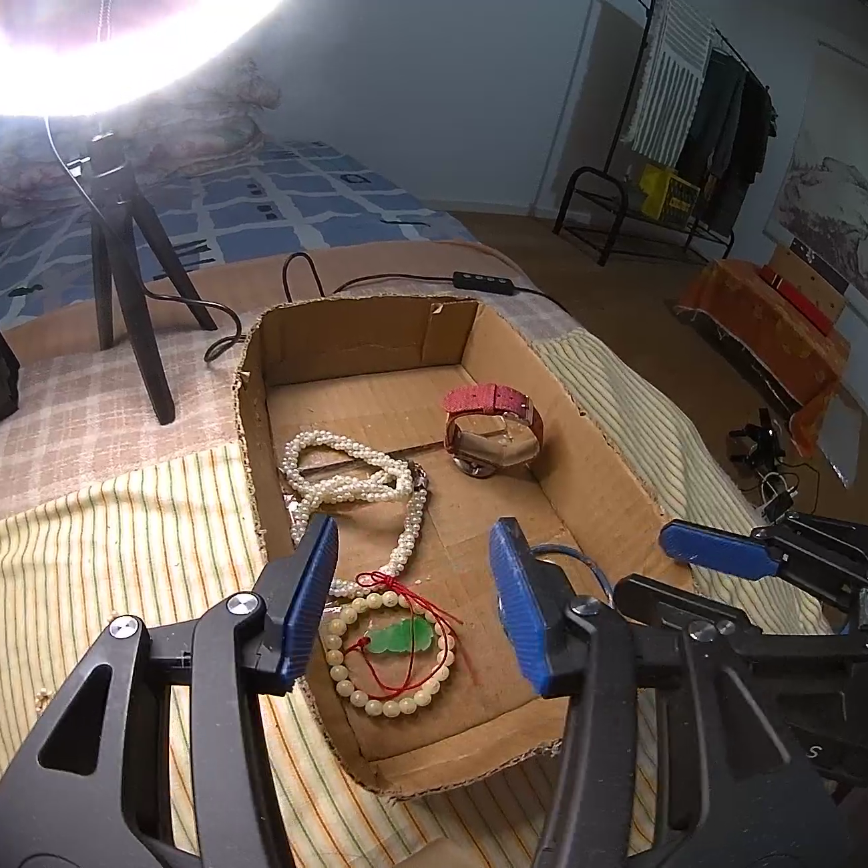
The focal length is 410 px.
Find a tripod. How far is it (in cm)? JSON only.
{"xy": [117, 197], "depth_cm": 18.3}
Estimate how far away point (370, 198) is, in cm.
69.5
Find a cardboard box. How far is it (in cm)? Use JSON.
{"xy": [362, 368], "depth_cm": 29.8}
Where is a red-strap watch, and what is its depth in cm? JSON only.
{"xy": [477, 453], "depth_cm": 25.0}
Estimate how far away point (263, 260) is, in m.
0.420
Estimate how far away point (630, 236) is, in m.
1.967
